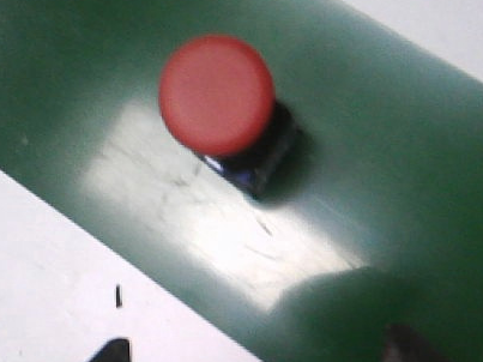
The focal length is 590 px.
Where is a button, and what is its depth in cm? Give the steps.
Pixel: (217, 88)
Edges: (216, 35), (216, 156)
Size in pixels = 156 − 35 = 121 px
Physical size ≈ 3.0 cm
Depth = focal length × physical size ÷ size in pixels = 590 × 3.0 ÷ 121 = 14.6 cm
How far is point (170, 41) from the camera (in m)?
0.270
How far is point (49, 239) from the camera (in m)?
0.343
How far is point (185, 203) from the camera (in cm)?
26.1
